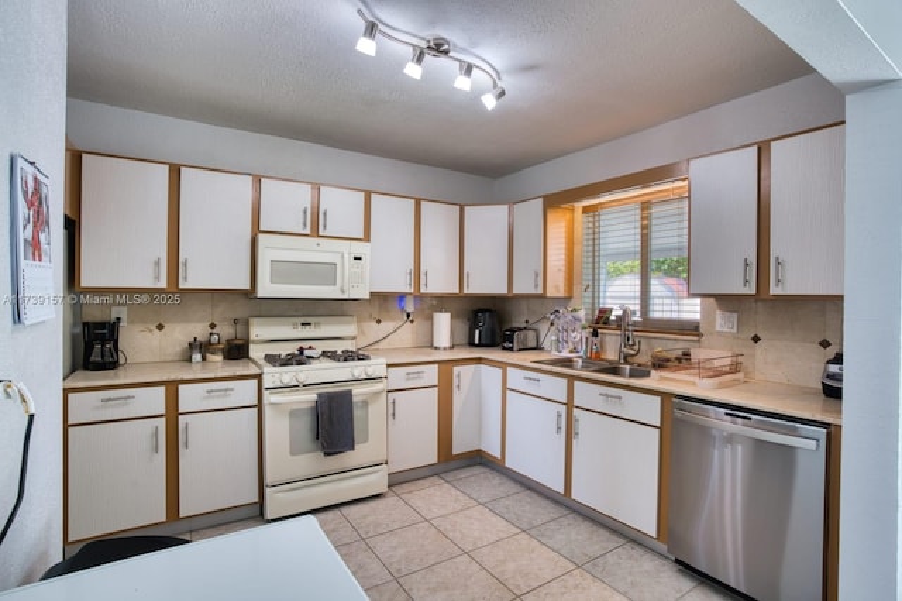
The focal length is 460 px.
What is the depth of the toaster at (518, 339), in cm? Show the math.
Opposite edges: (501, 339), (539, 339)
True size ~ 31.0 cm
Size in the image = 539 - 501 = 38 px
Distance from the camera = focal length * true size / size in the image = 460 * 31.0 / 38 = 375.3 cm
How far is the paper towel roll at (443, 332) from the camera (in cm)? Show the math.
Opposite edges: (442, 311), (442, 349)
True size ~ 30.7 cm
Size in the image = 349 - 311 = 38 px
Distance from the camera = focal length * true size / size in the image = 460 * 30.7 / 38 = 371.6 cm
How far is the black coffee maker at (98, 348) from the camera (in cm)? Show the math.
Opposite edges: (100, 321), (100, 370)
True size ~ 27.6 cm
Size in the image = 370 - 321 = 49 px
Distance from the camera = focal length * true size / size in the image = 460 * 27.6 / 49 = 259.1 cm
